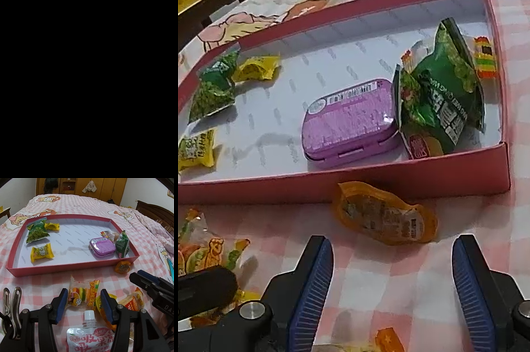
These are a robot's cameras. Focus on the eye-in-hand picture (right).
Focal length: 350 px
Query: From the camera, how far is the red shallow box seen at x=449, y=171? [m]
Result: approximately 0.140 meters
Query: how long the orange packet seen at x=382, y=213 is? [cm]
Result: approximately 4.8 centimeters
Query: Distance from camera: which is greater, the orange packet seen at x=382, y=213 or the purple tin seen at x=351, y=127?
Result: the purple tin
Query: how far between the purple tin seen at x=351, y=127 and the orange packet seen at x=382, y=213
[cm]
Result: approximately 5.9 centimeters
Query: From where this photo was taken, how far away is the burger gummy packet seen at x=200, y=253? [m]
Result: approximately 0.156 meters
